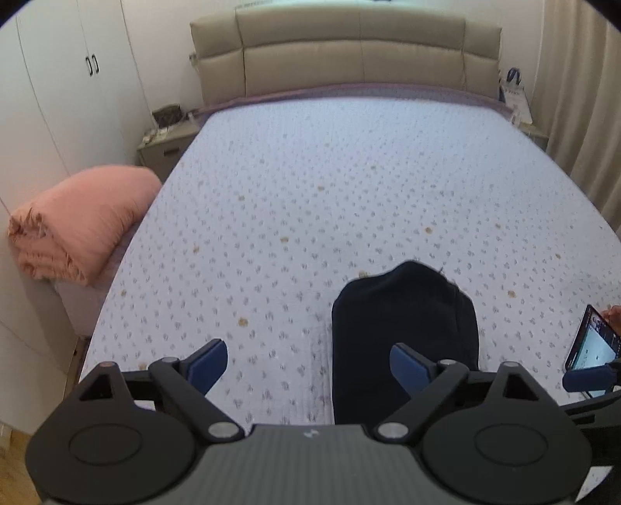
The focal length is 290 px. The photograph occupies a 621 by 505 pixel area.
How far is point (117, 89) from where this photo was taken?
1241mm

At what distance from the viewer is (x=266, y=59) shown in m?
1.148

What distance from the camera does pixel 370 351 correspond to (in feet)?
1.251

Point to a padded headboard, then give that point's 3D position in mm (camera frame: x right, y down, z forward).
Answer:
(349, 54), at (205, -1101, 1129)

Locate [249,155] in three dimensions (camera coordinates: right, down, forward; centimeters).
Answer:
(-18.6, -37.3, 83.6)

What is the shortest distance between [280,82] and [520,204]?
1228 mm

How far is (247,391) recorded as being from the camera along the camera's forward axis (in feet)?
1.240

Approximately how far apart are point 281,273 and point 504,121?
143.6 cm

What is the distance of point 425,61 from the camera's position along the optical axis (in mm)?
1118

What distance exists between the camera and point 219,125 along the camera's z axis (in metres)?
1.064

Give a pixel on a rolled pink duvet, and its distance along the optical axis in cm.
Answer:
(82, 222), 66.8 cm

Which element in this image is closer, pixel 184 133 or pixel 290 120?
pixel 290 120

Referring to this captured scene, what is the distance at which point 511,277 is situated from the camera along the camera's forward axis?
18.29 inches

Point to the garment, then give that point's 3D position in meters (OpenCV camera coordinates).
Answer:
(404, 330), at (0.138, 0.082, 0.397)

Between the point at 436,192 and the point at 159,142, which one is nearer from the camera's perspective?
the point at 436,192

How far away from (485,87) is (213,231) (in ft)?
5.493

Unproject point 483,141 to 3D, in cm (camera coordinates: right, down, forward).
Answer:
(67.2, -51.1, 87.5)

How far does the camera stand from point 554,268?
1.533 feet

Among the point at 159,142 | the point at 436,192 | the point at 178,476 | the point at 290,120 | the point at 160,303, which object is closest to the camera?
the point at 178,476

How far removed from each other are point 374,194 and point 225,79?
1.161 metres
